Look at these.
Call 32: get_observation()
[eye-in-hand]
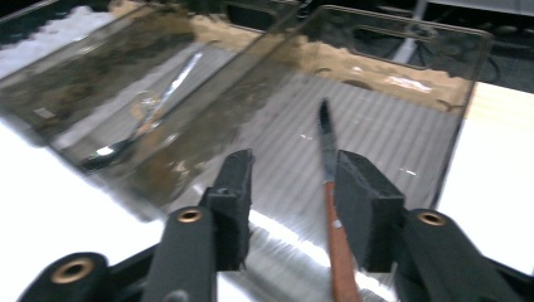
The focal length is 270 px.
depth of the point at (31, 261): 216 millimeters.
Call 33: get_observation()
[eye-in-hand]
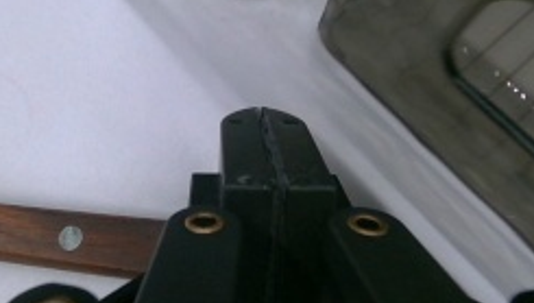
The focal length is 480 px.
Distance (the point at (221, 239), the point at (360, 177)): 76 millimeters.
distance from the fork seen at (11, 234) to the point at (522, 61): 118 millimeters.
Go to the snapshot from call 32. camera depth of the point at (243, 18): 350 millimeters.
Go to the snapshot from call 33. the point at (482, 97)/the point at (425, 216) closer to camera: The point at (482, 97).
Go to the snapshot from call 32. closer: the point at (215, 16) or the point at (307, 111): The point at (307, 111).
